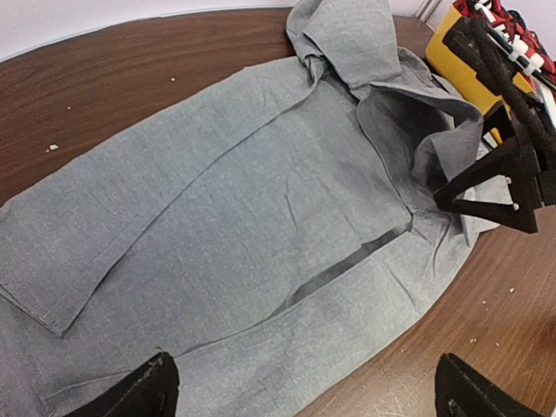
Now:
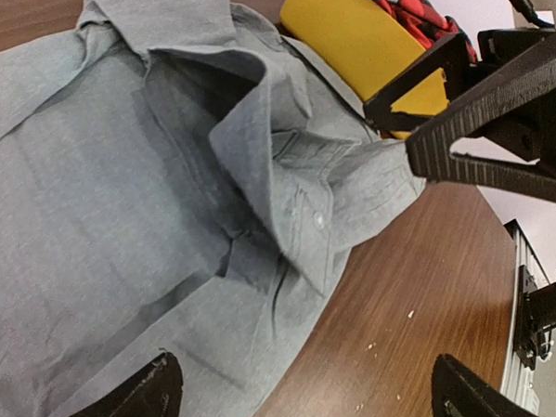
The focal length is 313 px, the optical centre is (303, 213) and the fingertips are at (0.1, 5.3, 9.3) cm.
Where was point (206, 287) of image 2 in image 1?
[403, 236]
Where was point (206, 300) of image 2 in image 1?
[403, 243]
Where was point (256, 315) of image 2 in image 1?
[428, 258]
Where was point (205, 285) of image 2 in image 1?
[402, 235]
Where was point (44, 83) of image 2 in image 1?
[289, 94]
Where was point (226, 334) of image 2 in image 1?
[411, 266]
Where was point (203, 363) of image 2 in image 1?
[397, 280]
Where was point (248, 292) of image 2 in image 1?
[424, 243]
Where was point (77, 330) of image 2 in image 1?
[327, 249]
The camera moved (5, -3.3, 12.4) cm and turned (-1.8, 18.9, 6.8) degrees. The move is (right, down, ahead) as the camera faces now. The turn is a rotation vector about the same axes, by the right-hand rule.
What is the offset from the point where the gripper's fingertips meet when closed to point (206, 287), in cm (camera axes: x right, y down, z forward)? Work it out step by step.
Same point in image 1: (403, 236)
Lens distortion: too large to triangulate
Depth ~ 15.8 cm
Right of the camera ~ -5.1 cm
Down from the camera ~ 3.9 cm
From the fingertips = (right, down, depth) - fingertips = (-5.1, 3.9, 15.8) - (0.1, 5.3, 9.3) = (-5.2, -1.4, 6.5) cm
Between the fingers? no
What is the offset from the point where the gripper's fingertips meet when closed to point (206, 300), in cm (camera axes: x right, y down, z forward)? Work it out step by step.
Same point in image 1: (403, 243)
Lens distortion: too large to triangulate
Depth ~ 15.5 cm
Right of the camera ~ -5.1 cm
Down from the camera ~ 4.6 cm
From the fingertips = (right, down, depth) - fingertips = (-5.1, 4.6, 15.5) - (0.1, 5.3, 9.3) = (-5.2, -0.7, 6.2) cm
Between the fingers? no
